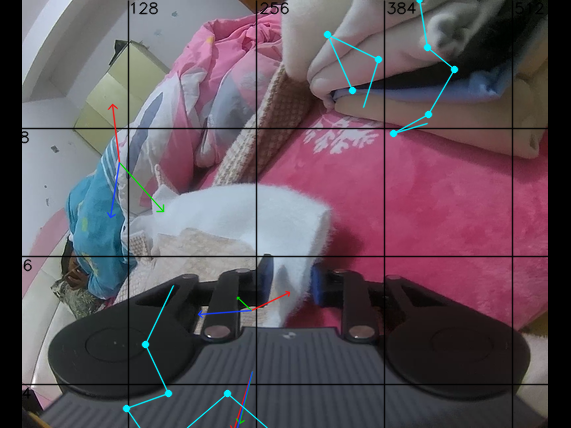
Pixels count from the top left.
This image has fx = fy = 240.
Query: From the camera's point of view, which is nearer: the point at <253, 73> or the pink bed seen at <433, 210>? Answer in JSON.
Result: {"estimate": "pink bed seen at <433, 210>"}
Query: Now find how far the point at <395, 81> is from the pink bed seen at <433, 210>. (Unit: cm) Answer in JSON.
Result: {"estimate_cm": 9.6}
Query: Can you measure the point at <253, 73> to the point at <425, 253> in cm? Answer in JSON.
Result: {"estimate_cm": 54.2}
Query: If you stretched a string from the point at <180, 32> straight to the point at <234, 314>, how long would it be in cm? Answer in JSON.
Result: {"estimate_cm": 282.0}
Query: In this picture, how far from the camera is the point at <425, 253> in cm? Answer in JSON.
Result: {"estimate_cm": 11.6}
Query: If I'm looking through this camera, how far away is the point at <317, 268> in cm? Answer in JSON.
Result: {"estimate_cm": 11.1}
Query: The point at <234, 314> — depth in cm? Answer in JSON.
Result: {"estimate_cm": 6.8}
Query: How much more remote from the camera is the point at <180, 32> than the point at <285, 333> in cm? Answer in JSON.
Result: {"estimate_cm": 175.2}
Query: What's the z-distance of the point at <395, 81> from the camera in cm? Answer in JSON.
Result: {"estimate_cm": 14.7}
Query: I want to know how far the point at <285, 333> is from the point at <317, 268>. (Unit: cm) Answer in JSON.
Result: {"estimate_cm": 5.2}
